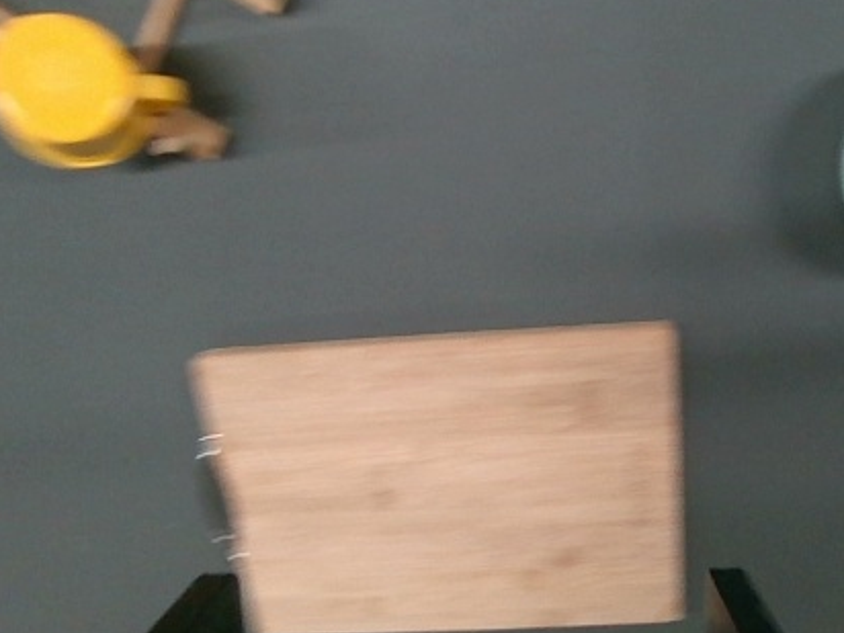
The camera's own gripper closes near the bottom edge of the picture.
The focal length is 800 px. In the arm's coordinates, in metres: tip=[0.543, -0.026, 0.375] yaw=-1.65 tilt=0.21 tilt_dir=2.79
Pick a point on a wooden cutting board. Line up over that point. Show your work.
Wooden cutting board: at (449, 482)
Going straight down, the gripper lands at: (543, 248)
Error right in the picture ≈ -0.071 m
Error up in the picture ≈ -0.170 m
Picture right, in the arm's axes = (cos(yaw), sin(yaw)) = (cos(-1.65), sin(-1.65)) = (-0.079, -0.997)
Picture up, in the arm's axes = (-sin(yaw), cos(yaw)) = (0.997, -0.079)
Move = error right × picture right + error up × picture up = -0.071 × (-0.079, -0.997) + (-0.170) × (0.997, -0.079) = (-0.164, 0.084) m
New position = tip + move = (0.543, -0.026) + (-0.164, 0.084) = (0.379, 0.058) m
Length of the move = √((-0.164)² + 0.084²) = 0.184 m
Lined up to begin with (within 0.02 m)? 0.184 ≥ 0.02, so no
